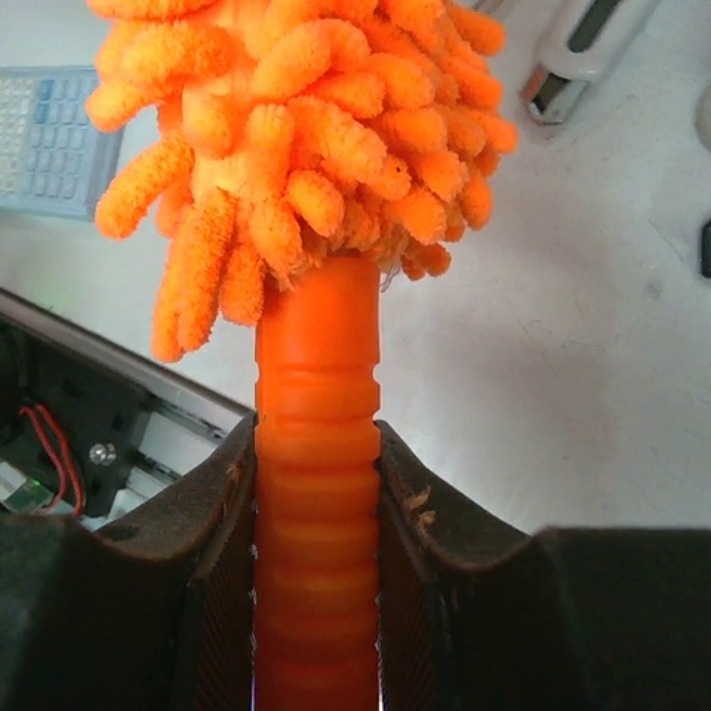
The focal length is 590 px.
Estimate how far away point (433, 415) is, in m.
0.236
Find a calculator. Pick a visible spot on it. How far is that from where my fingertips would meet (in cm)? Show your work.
Where the fingertips would meet: at (321, 430), depth ≈ 14.9 cm
Calculator: at (5, 139), depth ≈ 32.6 cm
Ahead = object depth − fingertip depth = 32.6 − 14.9 = 17.7 cm
Right of the fingertips ≈ -17.9 cm
Down from the fingertips ≈ -14.2 cm
Total distance = √(ahead² + right² + down²) = √(17.7² + (-17.9)² + (-14.2)²) = 28.9 cm
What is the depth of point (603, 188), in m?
0.216
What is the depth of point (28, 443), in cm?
31.0
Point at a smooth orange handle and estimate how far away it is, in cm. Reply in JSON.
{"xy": [317, 332], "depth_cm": 10.6}
